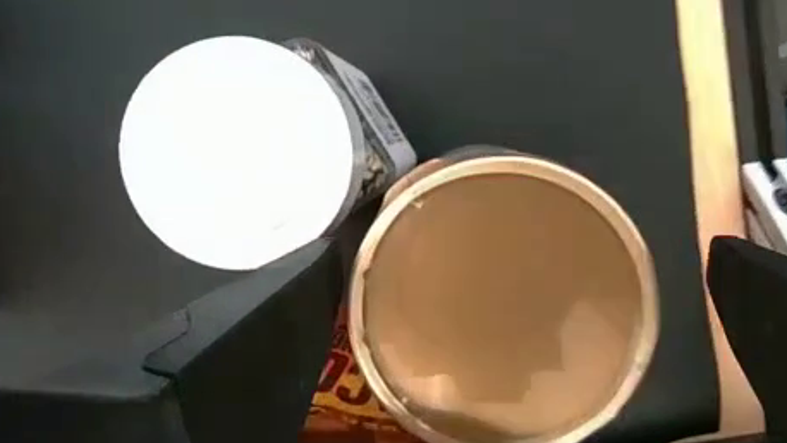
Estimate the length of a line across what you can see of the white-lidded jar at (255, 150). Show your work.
True span ≈ 4.2 cm
Edge pixels: (187, 47), (314, 237)
Span in the image = sqrt((314 - 187)^2 + (237 - 47)^2) = 229 px
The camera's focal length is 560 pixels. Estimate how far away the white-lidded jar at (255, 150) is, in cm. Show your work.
Distance = focal length * true span / span in the image = 560 * 4.2 / 229 = 10.3 cm
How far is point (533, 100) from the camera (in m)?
0.209
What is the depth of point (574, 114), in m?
0.210
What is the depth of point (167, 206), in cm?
10.3
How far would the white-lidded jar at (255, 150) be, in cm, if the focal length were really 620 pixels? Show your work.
Distance = focal length * true span / span in the image = 620 * 4.2 / 229 = 11.4 cm
